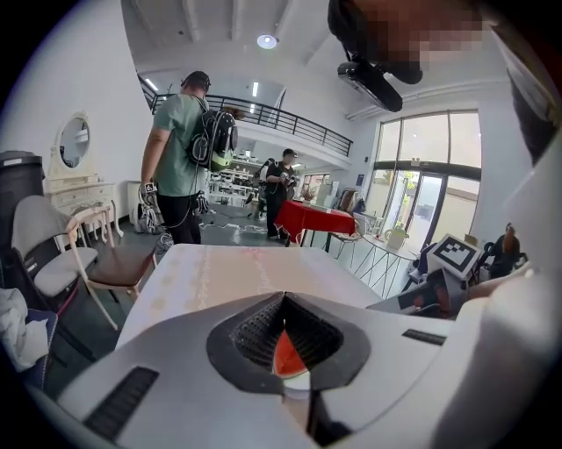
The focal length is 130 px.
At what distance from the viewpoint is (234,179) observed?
13.757ft

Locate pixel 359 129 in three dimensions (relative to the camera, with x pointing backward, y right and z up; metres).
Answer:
(-4.246, 3.149, 3.983)

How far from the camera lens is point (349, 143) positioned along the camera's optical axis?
15.315ft

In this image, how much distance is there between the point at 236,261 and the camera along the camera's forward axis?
1.298ft

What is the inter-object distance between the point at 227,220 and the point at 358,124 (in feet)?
20.255

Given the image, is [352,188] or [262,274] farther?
[352,188]

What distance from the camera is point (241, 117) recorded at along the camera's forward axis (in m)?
3.732

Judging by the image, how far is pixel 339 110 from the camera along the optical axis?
13.598ft

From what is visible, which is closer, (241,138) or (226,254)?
(226,254)

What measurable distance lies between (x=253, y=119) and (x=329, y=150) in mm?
2970

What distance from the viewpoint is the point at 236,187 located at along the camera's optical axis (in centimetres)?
428.6

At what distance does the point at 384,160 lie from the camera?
3679 mm

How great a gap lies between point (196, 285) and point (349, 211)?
192.96 inches

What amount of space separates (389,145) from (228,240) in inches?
224.54

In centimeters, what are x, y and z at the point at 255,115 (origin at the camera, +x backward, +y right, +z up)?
(-379.4, -91.3, 390.2)

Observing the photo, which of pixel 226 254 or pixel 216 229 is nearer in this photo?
pixel 226 254

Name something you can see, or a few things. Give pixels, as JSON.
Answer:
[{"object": "tall windows", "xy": [427, 202]}, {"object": "ceiling lamp", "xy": [268, 42]}]

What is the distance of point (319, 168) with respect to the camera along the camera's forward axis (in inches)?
230.54
